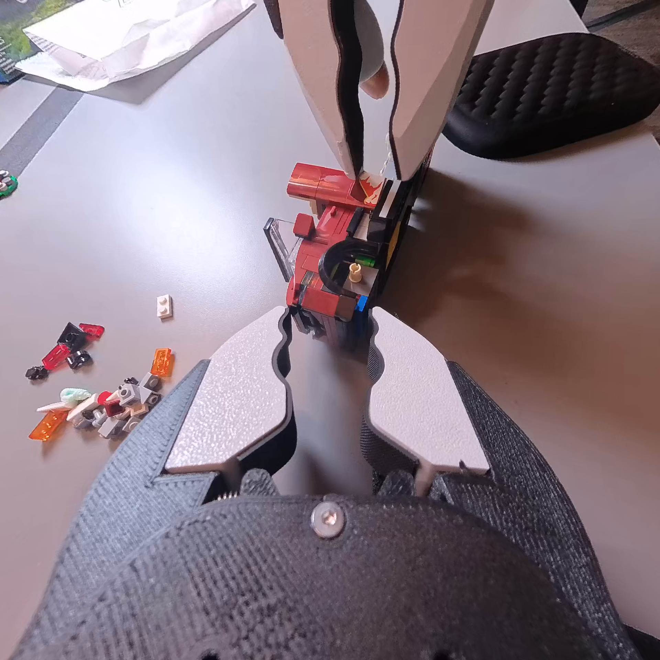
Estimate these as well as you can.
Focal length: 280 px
Query: how far away is pixel (568, 477) from the camera in this shot
In inches, please.
Result: 5
Query: how far away is pixel (316, 115) from the camera in this shot
In inches, please.
Result: 5
Query: how far away is pixel (100, 425) from the camera in this shot
In inches, please.
Result: 6
Query: how far away is pixel (75, 445) from the camera in this shot
In inches, please.
Result: 6
Query: how far away is pixel (35, 6) from the camera in this shot
In inches, please.
Result: 14
Query: how far away is pixel (371, 478) from the camera in this shot
In inches, please.
Result: 5
Query: From the camera, how far is pixel (106, 263)? In inches, please.
Result: 8
Query: Estimate how far pixel (35, 6) lies from pixel (568, 477) in the physical scene. In inches, please.
Result: 28
